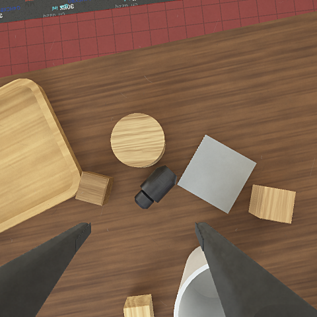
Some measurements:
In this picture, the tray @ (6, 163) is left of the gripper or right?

left

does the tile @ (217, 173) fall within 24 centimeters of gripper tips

yes

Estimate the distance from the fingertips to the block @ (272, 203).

13.1 centimeters

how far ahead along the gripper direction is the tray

12.8 centimeters

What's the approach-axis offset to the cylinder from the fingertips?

9.0 centimeters

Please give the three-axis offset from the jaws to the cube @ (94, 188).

left: 5.0 centimeters, up: 0.7 centimeters, forward: 9.8 centimeters

